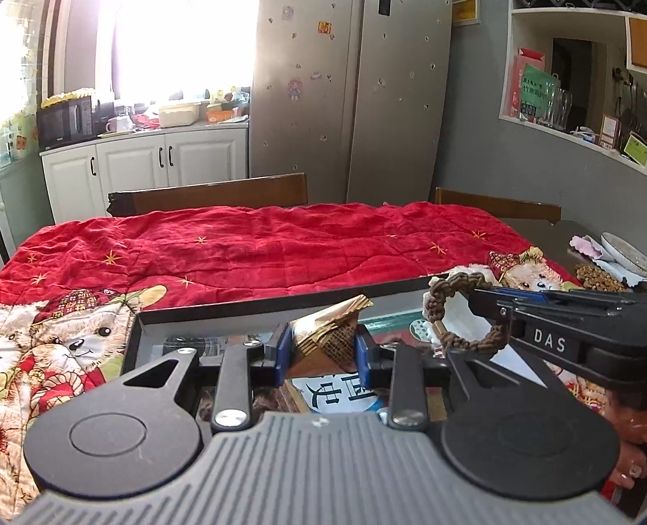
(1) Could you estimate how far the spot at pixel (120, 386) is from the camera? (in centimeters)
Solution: 6.4 cm
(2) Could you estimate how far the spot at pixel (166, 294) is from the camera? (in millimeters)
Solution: 303 mm
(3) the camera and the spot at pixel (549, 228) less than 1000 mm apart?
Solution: yep
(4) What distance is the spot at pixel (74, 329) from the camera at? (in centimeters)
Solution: 23.2 cm
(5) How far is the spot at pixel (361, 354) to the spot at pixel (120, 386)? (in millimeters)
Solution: 88 mm
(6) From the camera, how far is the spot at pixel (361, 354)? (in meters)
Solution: 0.118 m
